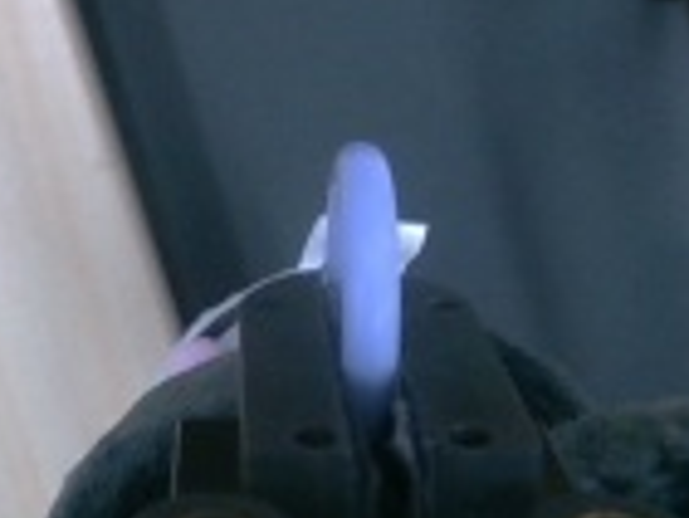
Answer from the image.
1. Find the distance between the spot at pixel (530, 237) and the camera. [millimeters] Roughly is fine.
286 mm
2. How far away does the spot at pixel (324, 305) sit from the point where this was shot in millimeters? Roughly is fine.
114 mm
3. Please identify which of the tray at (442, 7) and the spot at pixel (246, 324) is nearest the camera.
The spot at pixel (246, 324)
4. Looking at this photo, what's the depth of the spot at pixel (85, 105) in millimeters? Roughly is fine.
276 mm
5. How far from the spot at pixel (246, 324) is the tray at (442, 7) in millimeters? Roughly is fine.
190 mm
